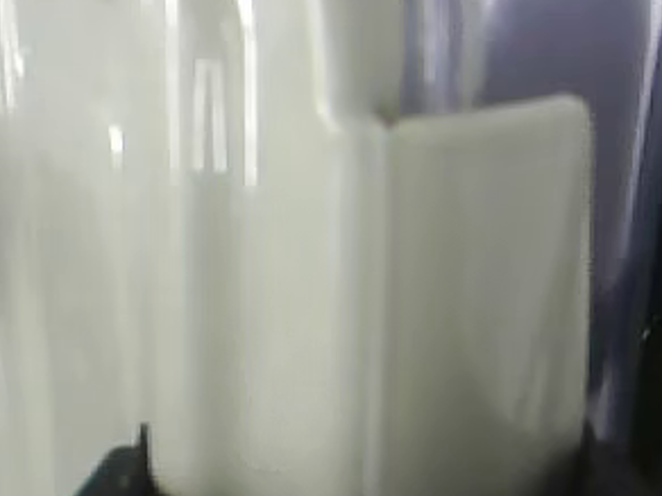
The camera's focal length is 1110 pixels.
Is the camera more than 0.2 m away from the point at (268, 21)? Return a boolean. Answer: False
